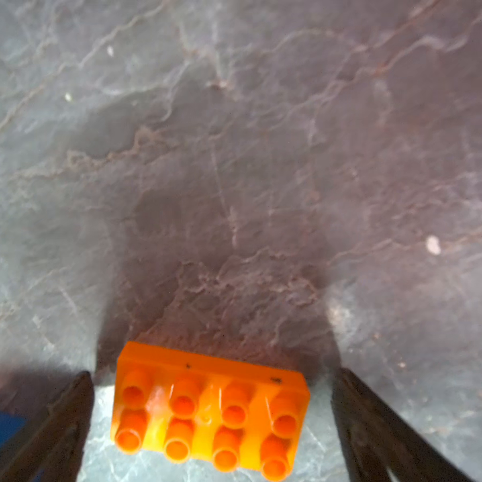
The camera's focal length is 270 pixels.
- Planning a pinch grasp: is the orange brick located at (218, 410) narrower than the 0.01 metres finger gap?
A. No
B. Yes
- A
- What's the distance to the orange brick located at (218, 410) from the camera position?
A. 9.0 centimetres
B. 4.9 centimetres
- A
